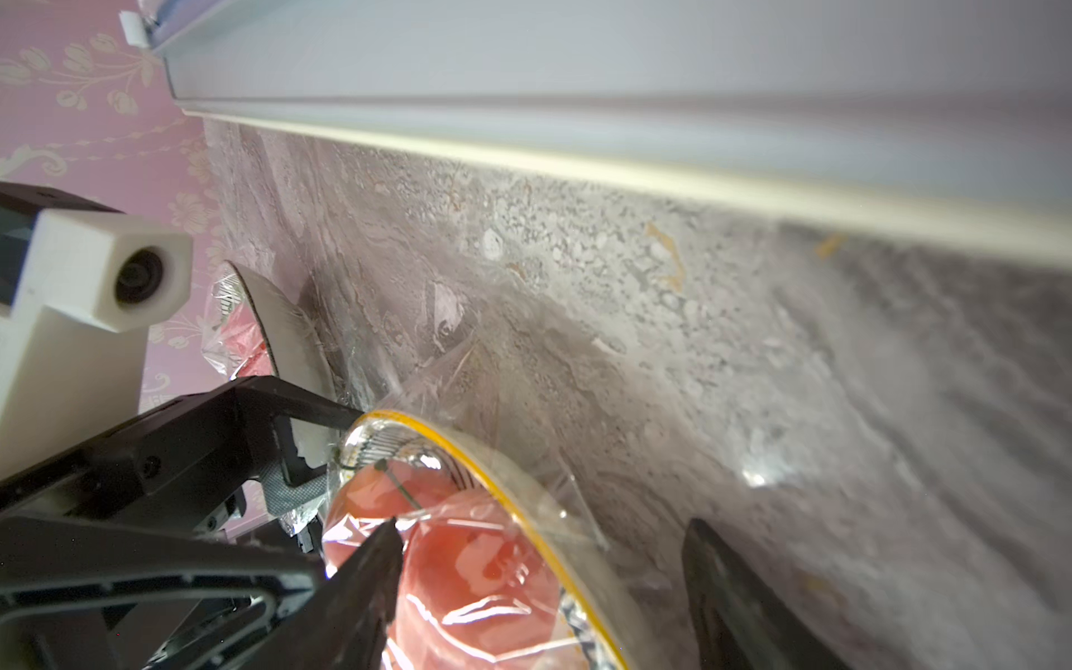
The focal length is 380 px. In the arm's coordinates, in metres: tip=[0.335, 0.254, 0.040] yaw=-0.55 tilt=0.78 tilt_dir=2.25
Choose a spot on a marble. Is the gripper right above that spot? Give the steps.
Marble: pixel (790, 382)
Where the gripper would land: (539, 542)
Offset right in the picture ≈ 0.043 m
Offset up in the picture ≈ 0.044 m
Picture right, in the arm's axes = (cos(yaw), sin(yaw)) = (cos(-0.55), sin(-0.55)) = (0.853, -0.523)
Picture up, in the arm's axes = (-sin(yaw), cos(yaw)) = (0.523, 0.853)
Move = offset right × picture right + offset up × picture up = 0.043 × (0.853, -0.523) + 0.044 × (0.523, 0.853) = (0.060, 0.015) m
Target = tip + move = (0.335, 0.254) + (0.060, 0.015) = (0.395, 0.269) m
Distance to move = √(0.060² + 0.015²) = 0.062 m
Lined up (within 0.02 m)? 0.062 ≥ 0.02, so no
